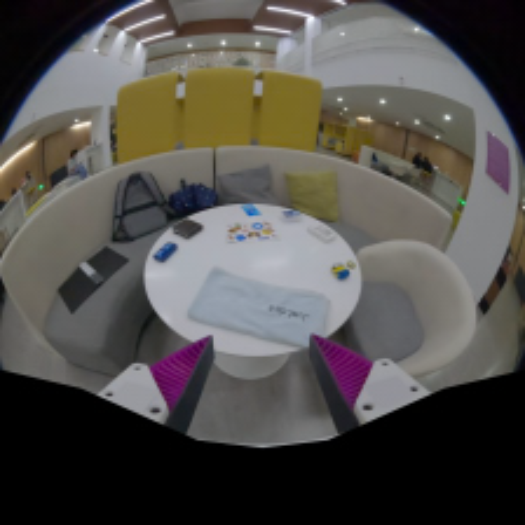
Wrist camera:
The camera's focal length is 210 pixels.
If this image were displayed mirrored, would the laptop seen at (94, 280) show up on the right or left half? right
Tap the laptop seen at (94, 280) on its left side, camera view. Does the laptop seen at (94, 280) end up farther or closer, relative to the white chair seen at (425, 294)? closer
